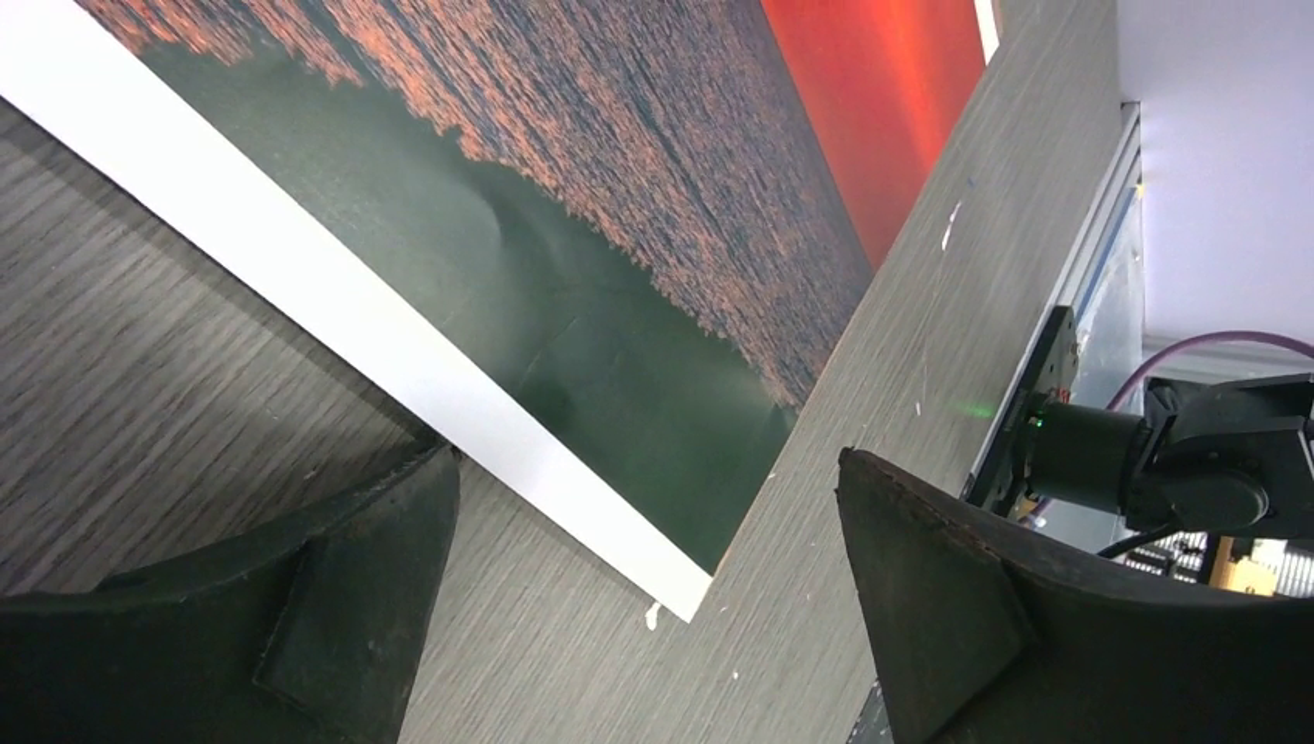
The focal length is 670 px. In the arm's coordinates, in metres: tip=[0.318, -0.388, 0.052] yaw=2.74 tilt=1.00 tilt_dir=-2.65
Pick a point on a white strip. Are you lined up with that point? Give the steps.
White strip: at (75, 81)
Spot straight below the gripper: (568, 434)
Offset right in the picture ≈ -0.089 m
Offset up in the picture ≈ 0.068 m
Picture right, in the arm's axes = (cos(yaw), sin(yaw)) = (cos(2.74), sin(2.74)) = (-0.920, 0.391)
Picture up, in the arm's axes = (-sin(yaw), cos(yaw)) = (-0.391, -0.920)
Move = offset right × picture right + offset up × picture up = -0.089 × (-0.920, 0.391) + 0.068 × (-0.391, -0.920) = (0.055, -0.097) m
Target = tip + move = (0.318, -0.388) + (0.055, -0.097) = (0.373, -0.485) m
Length of the move = √(0.055² + (-0.097)²) = 0.112 m
Lined up (within 0.02 m)? 0.112 ≥ 0.02, so no
